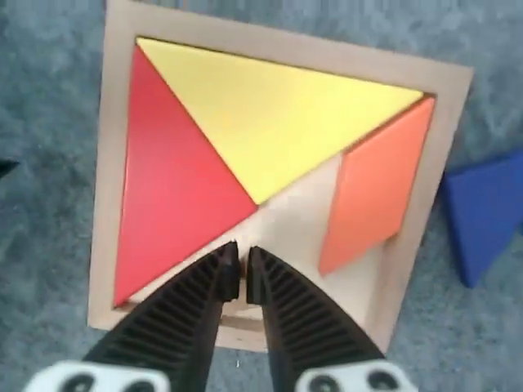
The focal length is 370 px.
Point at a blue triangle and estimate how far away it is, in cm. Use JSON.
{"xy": [486, 212], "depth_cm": 13.8}
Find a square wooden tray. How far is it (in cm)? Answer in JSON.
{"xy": [278, 45], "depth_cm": 12.0}
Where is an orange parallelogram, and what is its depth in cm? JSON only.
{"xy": [376, 188], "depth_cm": 13.4}
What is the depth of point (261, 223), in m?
0.14
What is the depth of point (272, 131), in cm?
12.7
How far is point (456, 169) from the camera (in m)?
0.14
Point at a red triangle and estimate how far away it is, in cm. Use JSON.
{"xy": [172, 171], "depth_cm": 13.2}
